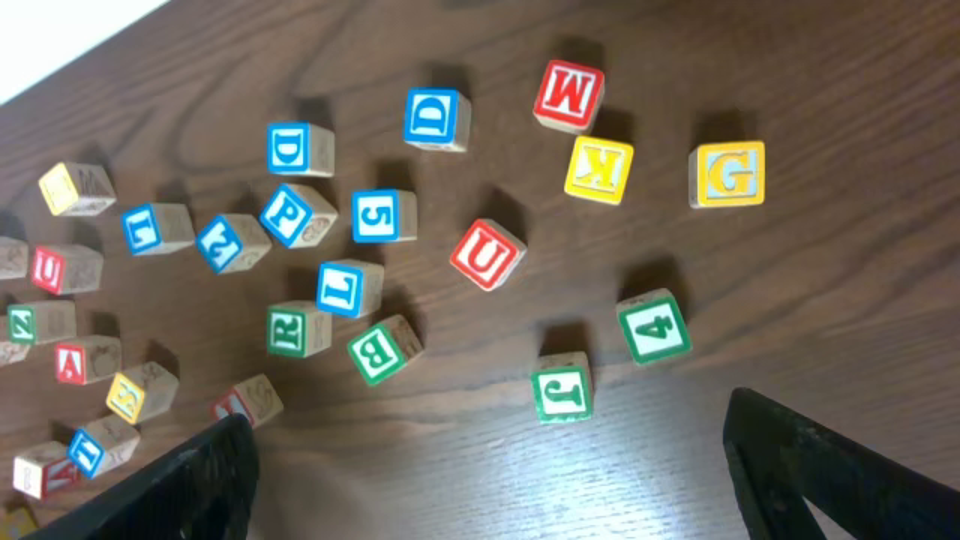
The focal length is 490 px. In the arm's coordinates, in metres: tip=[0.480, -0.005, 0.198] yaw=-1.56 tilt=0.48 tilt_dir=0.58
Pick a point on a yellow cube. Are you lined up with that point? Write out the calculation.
Yellow cube: at (602, 158)
Where the gripper would land: (568, 316)
Error right in the picture ~ 0.019 m
Error up in the picture ~ 0.087 m
Picture right, in the arm's axes = (cos(yaw), sin(yaw)) = (cos(-1.56), sin(-1.56)) = (0.011, -1.000)
Picture up, in the arm's axes = (-sin(yaw), cos(yaw)) = (1.000, 0.011)
Move = error right * picture right + error up * picture up = 0.019 * (0.011, -1.000) + 0.087 * (1.000, 0.011) = (0.087, -0.018) m
Goal = tip + move = (0.480, -0.005) + (0.087, -0.018) = (0.567, -0.023) m
Distance to move = sqrt(0.087**2 + (-0.018)**2) = 0.089 m
Lined up (within 0.02 m)? 0.089 >= 0.02, so no
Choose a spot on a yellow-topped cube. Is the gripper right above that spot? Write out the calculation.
Yellow-topped cube: at (75, 185)
Where the gripper would land: (568, 316)
Error right in the picture ~ -0.355 m
Error up in the picture ~ 0.084 m
Picture right, in the arm's axes = (cos(yaw), sin(yaw)) = (cos(-1.56), sin(-1.56)) = (0.011, -1.000)
Picture up, in the arm's axes = (-sin(yaw), cos(yaw)) = (1.000, 0.011)
Move = error right * picture right + error up * picture up = -0.355 * (0.011, -1.000) + 0.084 * (1.000, 0.011) = (0.080, 0.356) m
Goal = tip + move = (0.480, -0.005) + (0.080, 0.356) = (0.560, 0.351) m
Distance to move = sqrt(0.080**2 + 0.356**2) = 0.365 m
Lined up (within 0.02 m)? 0.365 >= 0.02, so no
